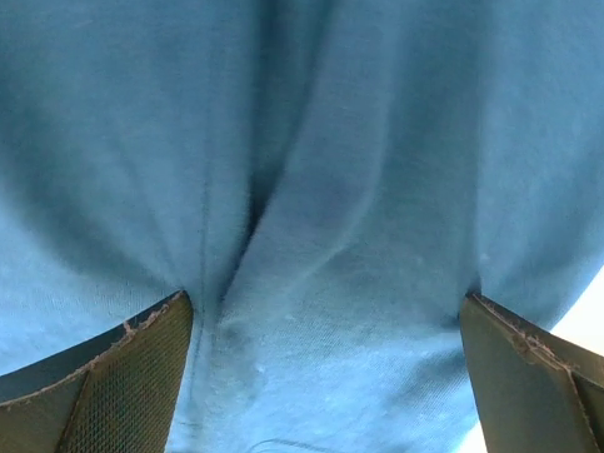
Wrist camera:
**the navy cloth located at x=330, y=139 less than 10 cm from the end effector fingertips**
yes

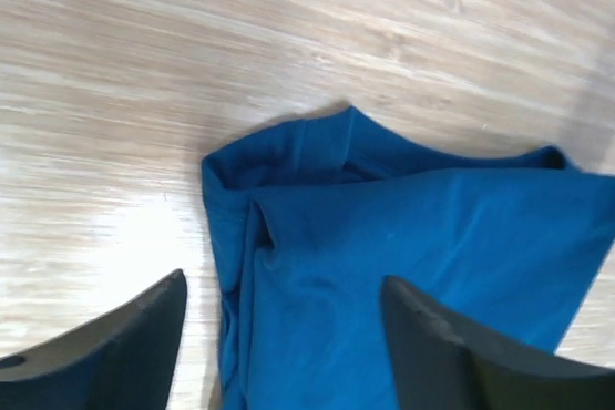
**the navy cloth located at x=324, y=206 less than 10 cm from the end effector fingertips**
yes

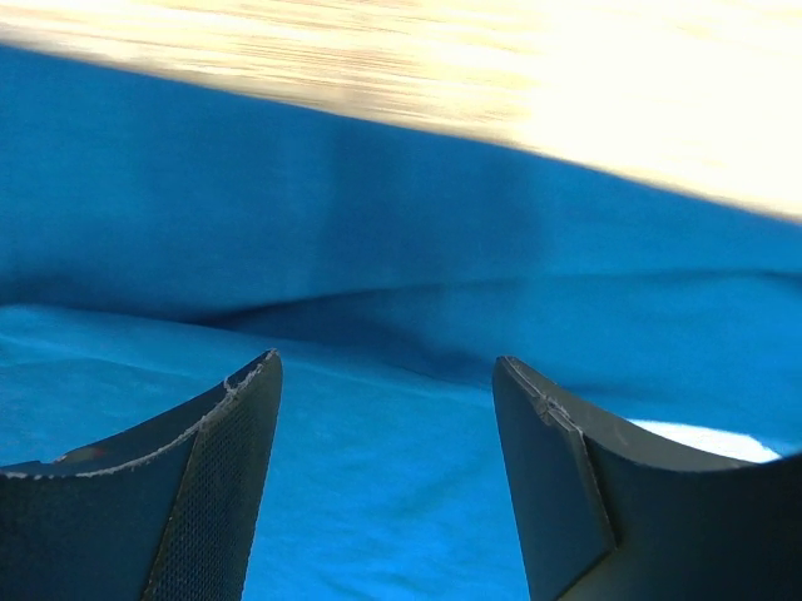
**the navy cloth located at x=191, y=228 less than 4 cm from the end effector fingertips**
no

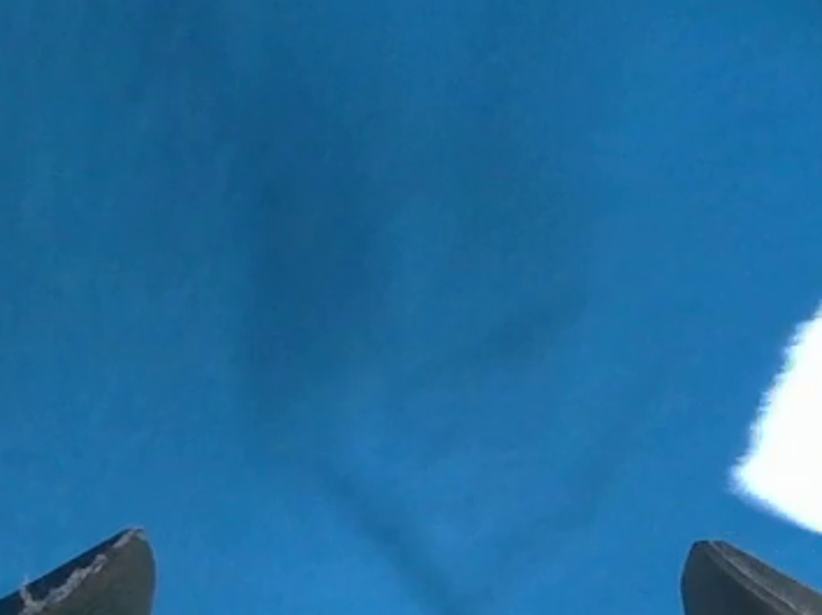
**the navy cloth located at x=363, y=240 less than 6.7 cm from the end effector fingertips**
no

